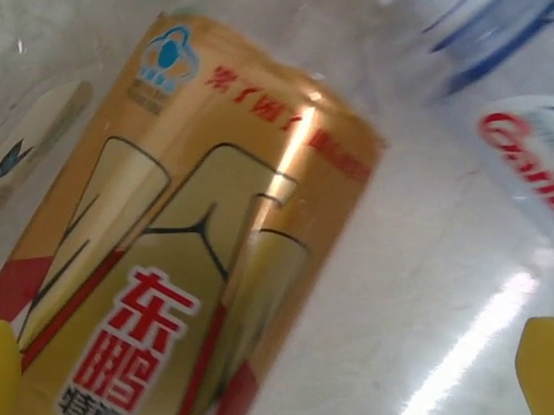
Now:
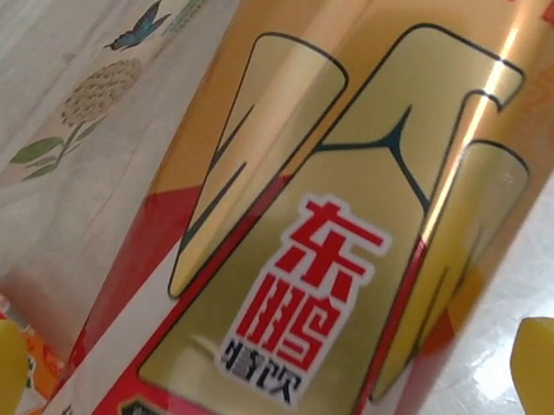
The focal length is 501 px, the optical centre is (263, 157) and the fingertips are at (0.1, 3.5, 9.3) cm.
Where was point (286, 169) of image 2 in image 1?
[120, 246]
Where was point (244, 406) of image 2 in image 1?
out of view
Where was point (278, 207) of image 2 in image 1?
[112, 276]
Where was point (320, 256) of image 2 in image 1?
[144, 316]
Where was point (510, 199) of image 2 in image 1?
[293, 273]
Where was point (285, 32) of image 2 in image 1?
[127, 138]
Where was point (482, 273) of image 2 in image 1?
[277, 331]
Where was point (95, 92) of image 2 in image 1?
out of view
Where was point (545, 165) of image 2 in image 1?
[322, 247]
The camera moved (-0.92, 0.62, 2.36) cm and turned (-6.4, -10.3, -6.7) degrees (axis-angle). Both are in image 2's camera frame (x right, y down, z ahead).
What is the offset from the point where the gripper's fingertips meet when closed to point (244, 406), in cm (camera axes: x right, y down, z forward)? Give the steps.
In image 1: out of view, so can't triangulate
Estimated depth ≈ 7.8 cm
Right of the camera = (x - centre x) × depth / focal length = (244 - 263) × 7.8 / 501 = -0.3 cm
Down from the camera = (y - centre y) × depth / focal length = (406 - 157) × 7.8 / 501 = 3.9 cm
Offset = (right, down, depth) - fingertips = (-0.3, 3.9, 7.8) - (0.1, 3.5, 9.3) = (-0.4, 0.4, -1.5) cm
Between the fingers? yes
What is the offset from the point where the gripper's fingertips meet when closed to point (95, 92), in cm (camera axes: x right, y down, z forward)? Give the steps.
In image 1: out of view, so can't triangulate
Estimated depth ≈ 11.0 cm
Right of the camera = (x - centre x) × depth / focal length = (95 - 263) × 11.0 / 501 = -3.7 cm
Down from the camera = (y - centre y) × depth / focal length = (92 - 157) × 11.0 / 501 = -1.4 cm
Offset = (right, down, depth) - fingertips = (-3.7, -1.4, 11.0) - (0.1, 3.5, 9.3) = (-3.8, -4.9, 1.7) cm
Between the fingers? no
